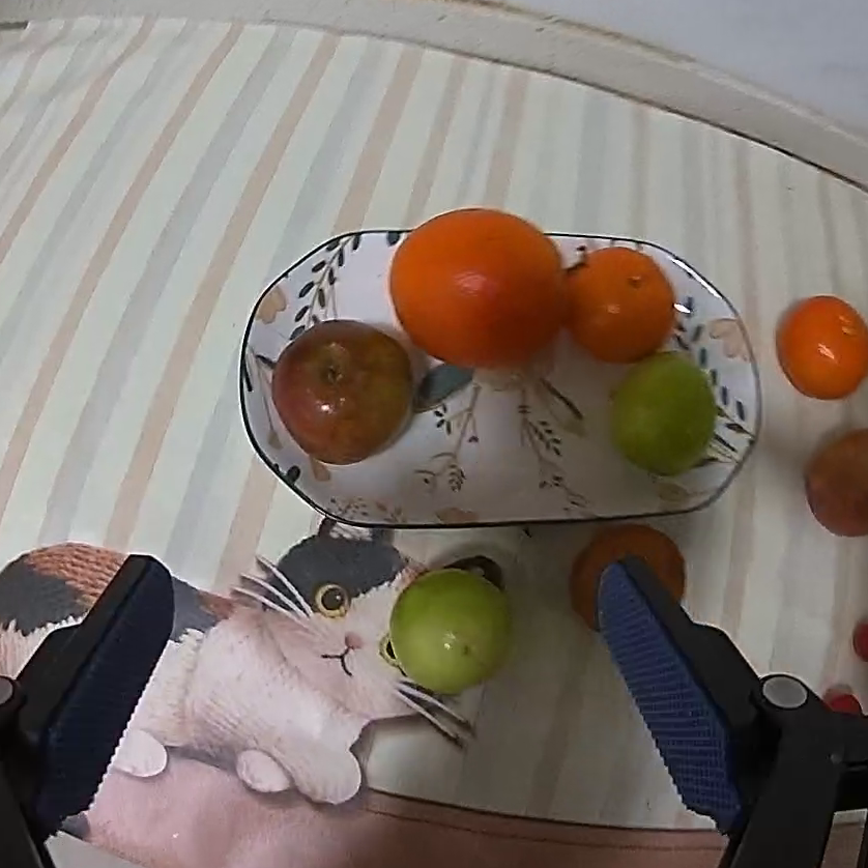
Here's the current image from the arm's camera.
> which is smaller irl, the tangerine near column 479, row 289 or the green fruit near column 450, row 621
green fruit
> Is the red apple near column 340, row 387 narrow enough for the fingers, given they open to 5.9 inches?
Yes.
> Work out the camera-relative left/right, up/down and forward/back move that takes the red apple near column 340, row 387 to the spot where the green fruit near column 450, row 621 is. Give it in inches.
right: 1.7, then down: 3.6, then back: 1.0
